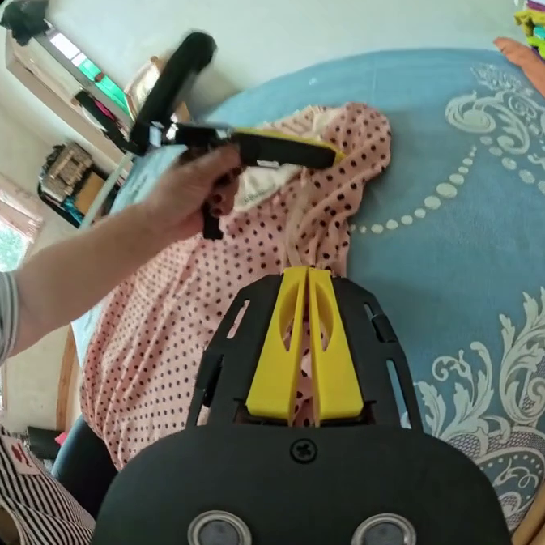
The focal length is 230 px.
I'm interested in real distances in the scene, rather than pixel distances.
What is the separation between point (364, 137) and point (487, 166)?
0.142 m

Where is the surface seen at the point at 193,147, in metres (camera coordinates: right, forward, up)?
(-0.078, 0.195, 0.118)

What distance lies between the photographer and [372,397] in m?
0.057

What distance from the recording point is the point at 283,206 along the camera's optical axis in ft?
0.884

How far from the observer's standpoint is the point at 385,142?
0.210 meters

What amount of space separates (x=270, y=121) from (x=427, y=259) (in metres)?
0.407

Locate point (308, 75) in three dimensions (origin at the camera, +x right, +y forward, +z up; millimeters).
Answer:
(69, 430, 482)

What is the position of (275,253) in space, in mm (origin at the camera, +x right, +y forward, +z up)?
(3, 242, 20)

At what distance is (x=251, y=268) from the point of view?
25.2 cm

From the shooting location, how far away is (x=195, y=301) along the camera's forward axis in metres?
0.279

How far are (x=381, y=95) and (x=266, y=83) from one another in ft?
1.487

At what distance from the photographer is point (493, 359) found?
0.320ft

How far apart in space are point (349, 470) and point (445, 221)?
19.9 centimetres

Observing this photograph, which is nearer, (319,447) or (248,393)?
(319,447)

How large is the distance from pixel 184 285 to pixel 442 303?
30.6 centimetres

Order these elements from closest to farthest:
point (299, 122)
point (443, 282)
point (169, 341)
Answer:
point (443, 282)
point (169, 341)
point (299, 122)

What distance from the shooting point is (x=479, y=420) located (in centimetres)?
8.8

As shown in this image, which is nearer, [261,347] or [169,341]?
[261,347]

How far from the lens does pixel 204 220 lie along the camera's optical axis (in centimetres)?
22.9

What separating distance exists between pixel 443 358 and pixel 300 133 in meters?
0.351

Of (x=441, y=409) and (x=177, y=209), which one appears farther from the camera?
(x=177, y=209)

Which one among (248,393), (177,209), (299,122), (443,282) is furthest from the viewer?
(299,122)

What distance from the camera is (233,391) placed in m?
0.064
